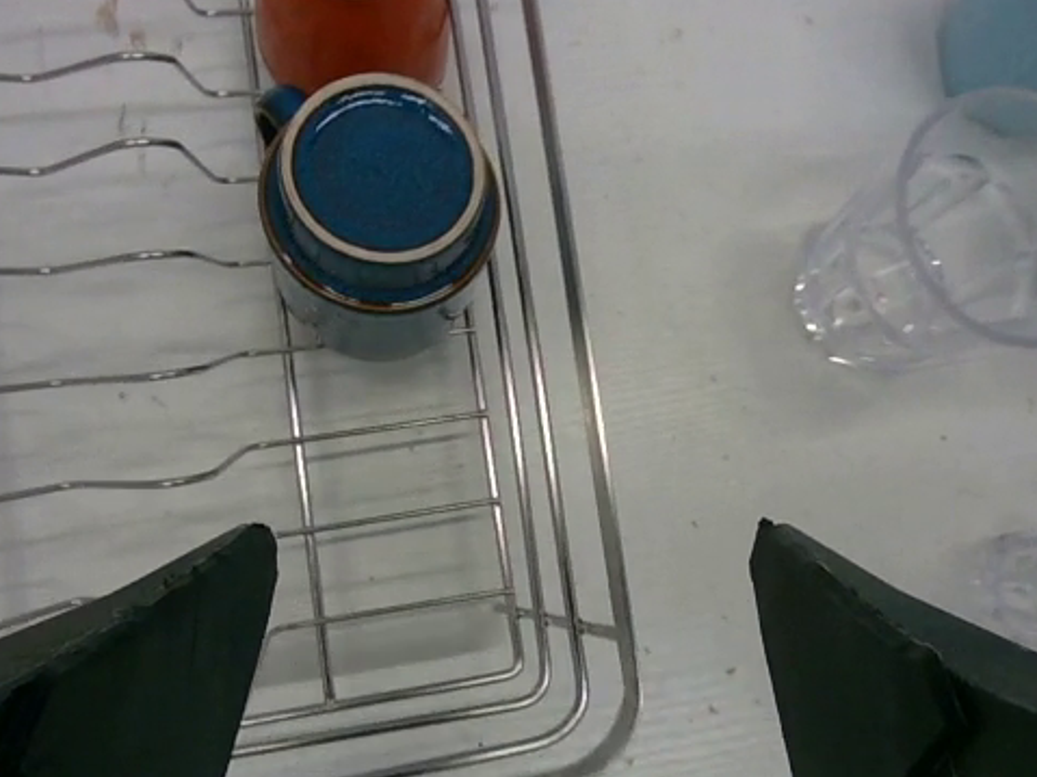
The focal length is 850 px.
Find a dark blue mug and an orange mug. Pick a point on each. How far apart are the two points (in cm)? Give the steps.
Dark blue mug: at (375, 195), depth ≈ 20.7 cm
Orange mug: at (351, 1), depth ≈ 23.8 cm
Difference across the image ≈ 6.7 cm
Depth difference = 23.8 - 20.7 = 3.1 cm
Distance = √(difference across the image² + depth difference²) = √(6.7² + 3.1²) = 7.4 cm
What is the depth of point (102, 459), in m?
0.289
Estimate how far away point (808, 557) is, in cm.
12.6
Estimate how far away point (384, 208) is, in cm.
20.7
